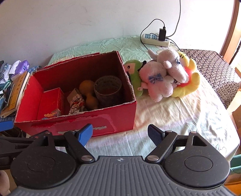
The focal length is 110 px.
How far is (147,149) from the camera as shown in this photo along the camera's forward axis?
240mm

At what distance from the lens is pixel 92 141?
254mm

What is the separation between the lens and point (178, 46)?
70.9cm

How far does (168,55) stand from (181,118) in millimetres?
178

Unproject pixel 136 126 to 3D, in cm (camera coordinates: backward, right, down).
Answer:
(-27.7, 4.0, 7.2)

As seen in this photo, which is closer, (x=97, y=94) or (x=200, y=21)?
(x=97, y=94)

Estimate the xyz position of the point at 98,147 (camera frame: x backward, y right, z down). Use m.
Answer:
(-0.247, -0.053, 0.119)

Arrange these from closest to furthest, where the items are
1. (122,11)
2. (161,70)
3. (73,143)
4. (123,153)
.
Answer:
(73,143), (123,153), (161,70), (122,11)

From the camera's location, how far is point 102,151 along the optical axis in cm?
24.2

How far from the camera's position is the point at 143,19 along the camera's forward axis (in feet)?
1.726

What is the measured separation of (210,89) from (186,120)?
198 millimetres

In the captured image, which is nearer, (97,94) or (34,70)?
(97,94)

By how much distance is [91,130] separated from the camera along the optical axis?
0.388 feet

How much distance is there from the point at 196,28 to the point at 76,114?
956 mm

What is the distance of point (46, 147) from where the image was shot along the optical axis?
0.057 meters

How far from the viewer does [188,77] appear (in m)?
0.266

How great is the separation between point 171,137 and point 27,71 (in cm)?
64.8
